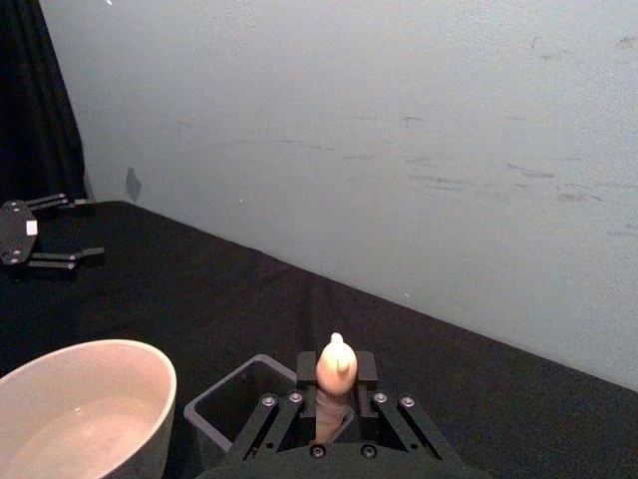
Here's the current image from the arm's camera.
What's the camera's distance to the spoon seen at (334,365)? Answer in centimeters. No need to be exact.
~14 centimeters
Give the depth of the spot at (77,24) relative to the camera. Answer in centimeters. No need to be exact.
~74 centimeters
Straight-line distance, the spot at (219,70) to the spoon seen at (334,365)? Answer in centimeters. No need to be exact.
~51 centimeters
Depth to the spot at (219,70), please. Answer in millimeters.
~546 millimeters
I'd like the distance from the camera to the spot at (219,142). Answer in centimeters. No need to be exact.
~60 centimeters
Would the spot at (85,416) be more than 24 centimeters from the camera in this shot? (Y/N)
Y
